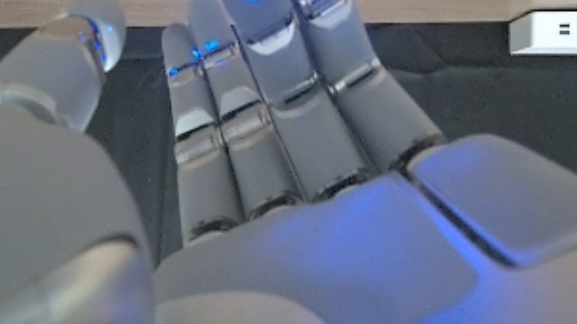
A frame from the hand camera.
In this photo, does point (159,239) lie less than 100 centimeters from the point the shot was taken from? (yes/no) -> Yes.
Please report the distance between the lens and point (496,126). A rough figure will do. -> About 63 centimeters from the camera.
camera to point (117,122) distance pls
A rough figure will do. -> Its depth is about 68 centimeters.
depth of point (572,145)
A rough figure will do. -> Approximately 62 centimeters.
